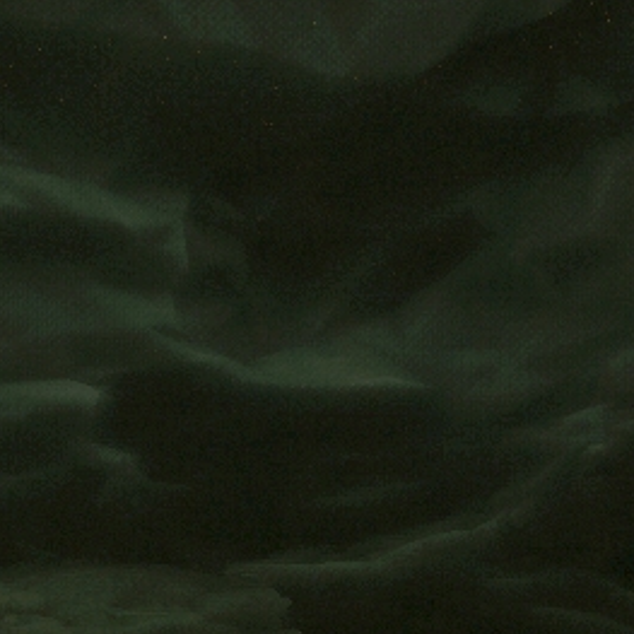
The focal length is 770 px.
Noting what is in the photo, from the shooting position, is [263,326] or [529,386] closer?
[263,326]

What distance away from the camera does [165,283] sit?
300 inches

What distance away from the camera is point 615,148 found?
6819mm

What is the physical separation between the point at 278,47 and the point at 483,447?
6.68 meters

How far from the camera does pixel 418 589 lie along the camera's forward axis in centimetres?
1480

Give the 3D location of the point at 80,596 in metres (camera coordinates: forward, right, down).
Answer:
(8.74, -2.61, 2.95)

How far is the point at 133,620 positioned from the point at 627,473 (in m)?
7.17

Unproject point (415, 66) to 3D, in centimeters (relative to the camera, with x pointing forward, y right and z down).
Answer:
(632, 79, -207)

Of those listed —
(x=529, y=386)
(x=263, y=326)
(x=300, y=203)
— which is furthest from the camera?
(x=529, y=386)

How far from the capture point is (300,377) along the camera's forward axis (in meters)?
9.33

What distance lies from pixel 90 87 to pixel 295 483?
6.28m

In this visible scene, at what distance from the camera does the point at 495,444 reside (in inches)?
433

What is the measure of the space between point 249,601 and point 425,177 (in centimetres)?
497

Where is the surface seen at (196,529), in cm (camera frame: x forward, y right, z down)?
(1046, -163, 262)

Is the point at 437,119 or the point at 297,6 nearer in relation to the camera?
the point at 297,6

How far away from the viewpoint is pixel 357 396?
32.0 ft

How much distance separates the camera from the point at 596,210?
754cm

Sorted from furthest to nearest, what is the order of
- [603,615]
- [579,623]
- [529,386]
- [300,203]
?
[579,623], [603,615], [529,386], [300,203]

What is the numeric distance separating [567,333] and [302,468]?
3.44m

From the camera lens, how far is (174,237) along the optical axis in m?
7.03

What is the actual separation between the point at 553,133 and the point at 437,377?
3.63 metres

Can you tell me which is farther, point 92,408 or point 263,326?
point 92,408

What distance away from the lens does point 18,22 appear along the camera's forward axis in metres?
4.65
